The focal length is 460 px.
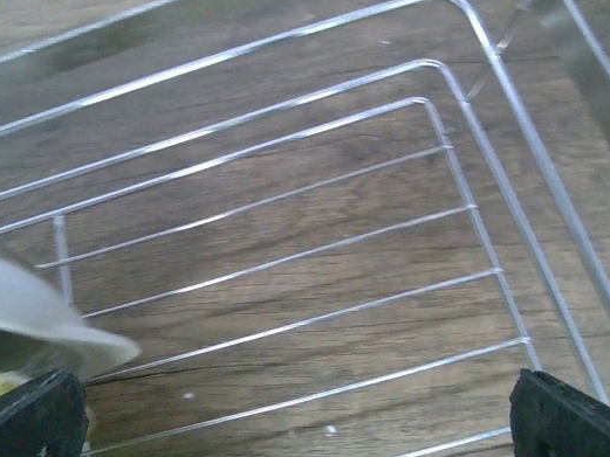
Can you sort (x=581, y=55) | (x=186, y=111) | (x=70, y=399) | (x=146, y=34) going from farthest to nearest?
1. (x=186, y=111)
2. (x=146, y=34)
3. (x=581, y=55)
4. (x=70, y=399)

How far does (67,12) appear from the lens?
30.4 cm

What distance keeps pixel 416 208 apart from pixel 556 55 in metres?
0.12

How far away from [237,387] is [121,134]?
162mm

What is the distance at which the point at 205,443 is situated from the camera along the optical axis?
0.21m

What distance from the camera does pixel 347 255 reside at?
231 millimetres

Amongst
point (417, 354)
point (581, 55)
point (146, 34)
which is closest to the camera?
point (581, 55)

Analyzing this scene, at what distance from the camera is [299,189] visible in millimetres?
244

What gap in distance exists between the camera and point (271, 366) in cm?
21.9

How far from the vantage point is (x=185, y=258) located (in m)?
0.24

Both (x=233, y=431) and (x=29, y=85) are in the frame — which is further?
(x=29, y=85)

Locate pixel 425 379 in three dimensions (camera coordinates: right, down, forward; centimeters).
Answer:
(5.5, 6.9, 20.9)

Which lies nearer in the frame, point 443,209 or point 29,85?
point 443,209

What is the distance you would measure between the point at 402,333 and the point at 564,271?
81 mm

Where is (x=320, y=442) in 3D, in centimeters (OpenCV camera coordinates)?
(0.7, 9.8, 20.6)

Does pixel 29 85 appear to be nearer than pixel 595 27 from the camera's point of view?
No

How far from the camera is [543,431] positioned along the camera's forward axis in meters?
0.08

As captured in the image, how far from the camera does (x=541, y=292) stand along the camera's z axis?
0.699 ft

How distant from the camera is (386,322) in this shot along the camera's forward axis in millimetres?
218

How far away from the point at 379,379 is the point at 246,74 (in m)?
0.18

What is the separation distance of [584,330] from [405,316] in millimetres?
78

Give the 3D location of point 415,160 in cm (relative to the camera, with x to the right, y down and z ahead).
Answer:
(5.7, -3.5, 24.0)
